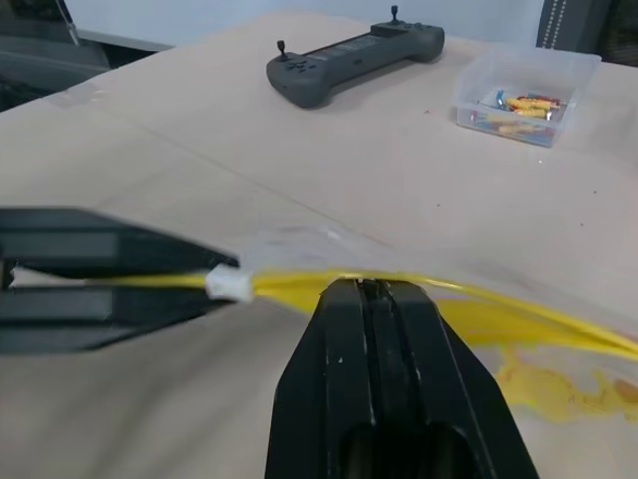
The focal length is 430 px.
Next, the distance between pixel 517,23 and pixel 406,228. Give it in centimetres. 55.2 centimetres.
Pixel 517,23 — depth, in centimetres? 66.3 centimetres.
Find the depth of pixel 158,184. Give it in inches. 14.4 inches.
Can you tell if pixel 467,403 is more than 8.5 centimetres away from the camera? No.
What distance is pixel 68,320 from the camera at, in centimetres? 10.4 centimetres.
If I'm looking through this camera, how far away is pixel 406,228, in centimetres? 29.7 centimetres.
